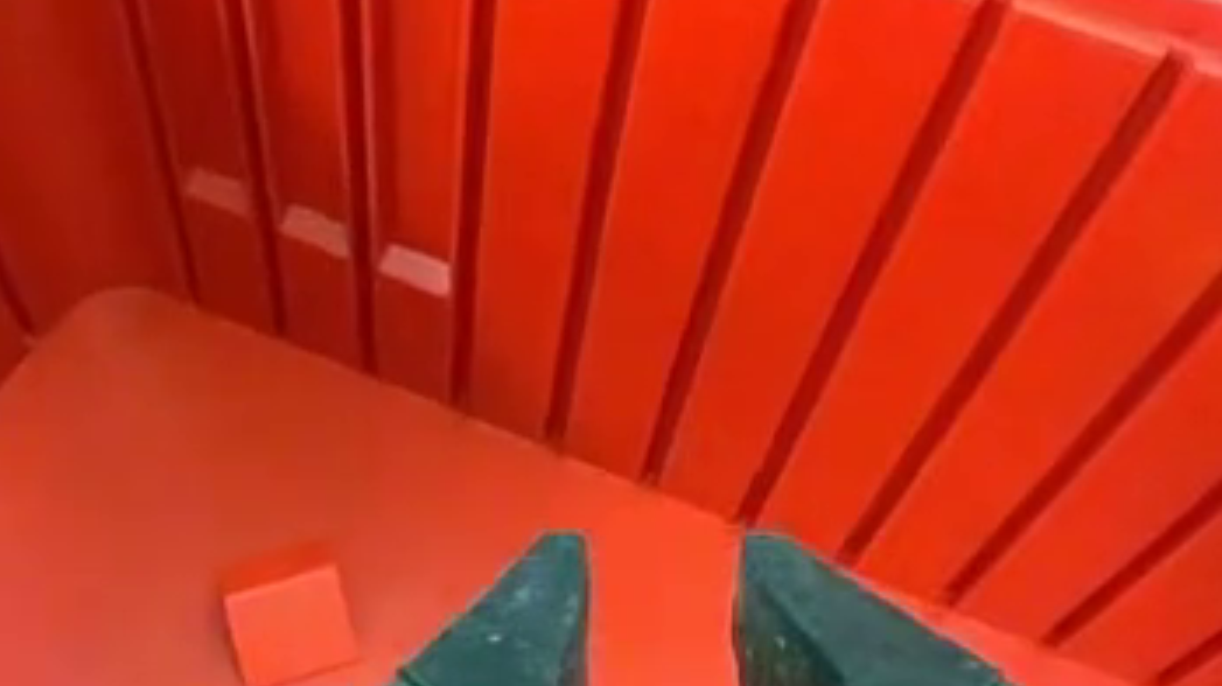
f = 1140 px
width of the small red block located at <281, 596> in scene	1.2 inches.
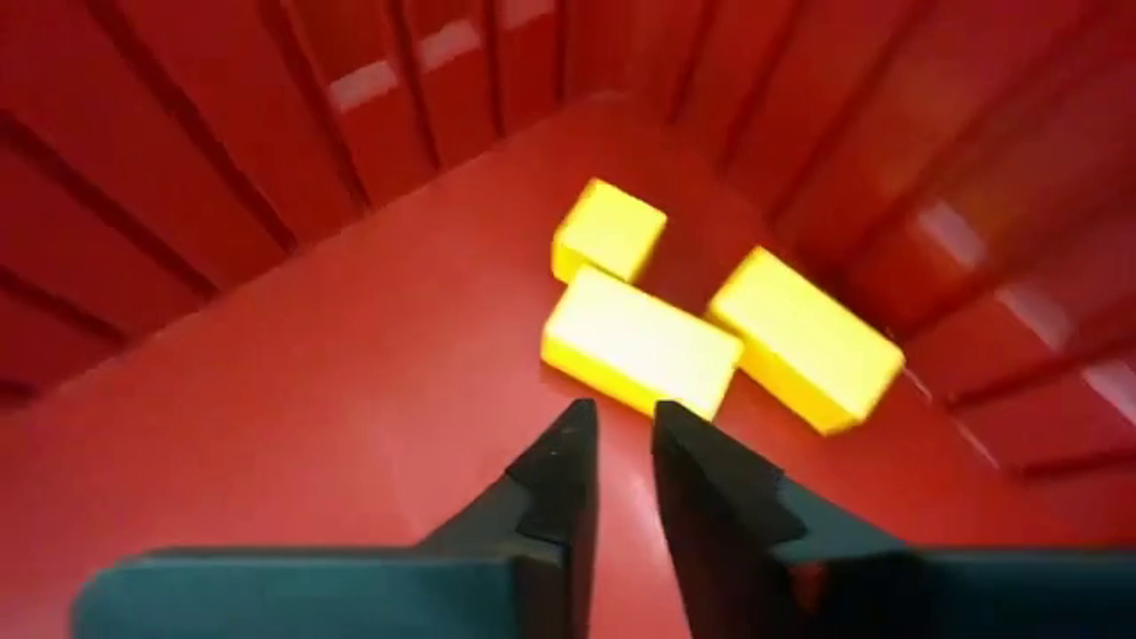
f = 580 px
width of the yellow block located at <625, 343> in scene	1.5 inches.
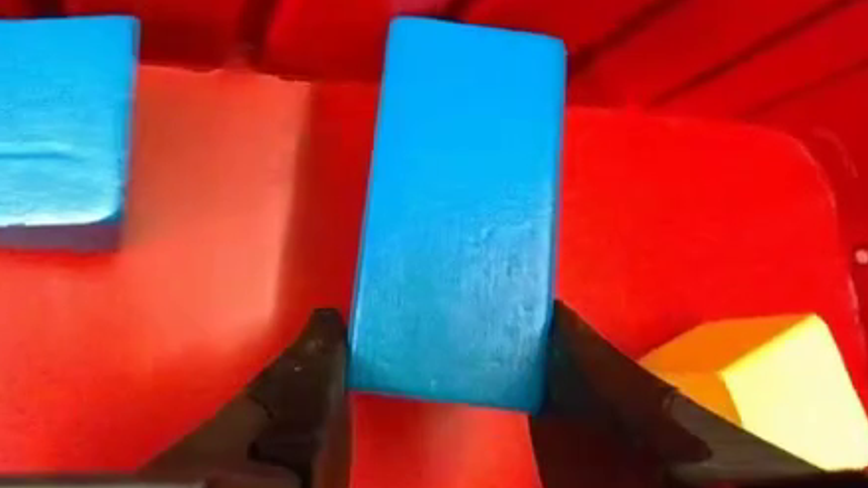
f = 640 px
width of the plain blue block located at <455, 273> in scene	1.1 inches.
